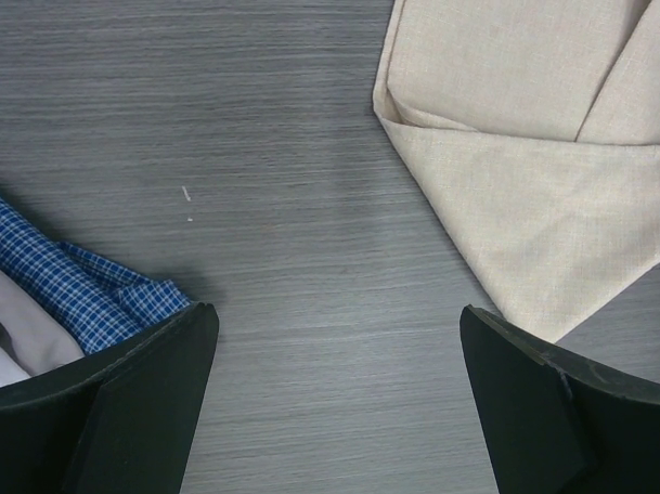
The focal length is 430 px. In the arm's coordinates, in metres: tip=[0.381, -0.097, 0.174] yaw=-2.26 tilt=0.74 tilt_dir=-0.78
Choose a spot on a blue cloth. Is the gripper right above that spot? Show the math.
Blue cloth: pixel (102, 301)
Where the gripper would land: (320, 255)
Error right in the picture ≈ -0.136 m
Error up in the picture ≈ -0.022 m
Picture right, in the arm's axes = (cos(yaw), sin(yaw)) = (cos(-2.26), sin(-2.26)) = (-0.636, -0.772)
Picture up, in the arm's axes = (-sin(yaw), cos(yaw)) = (0.772, -0.636)
Move = error right × picture right + error up × picture up = -0.136 × (-0.636, -0.772) + (-0.022) × (0.772, -0.636) = (0.070, 0.119) m
Goal = tip + move = (0.381, -0.097) + (0.070, 0.119) = (0.451, 0.022) m
Length of the move = √(0.070² + 0.119²) = 0.138 m
Lined up (within 0.02 m)? 0.138 ≥ 0.02, so no
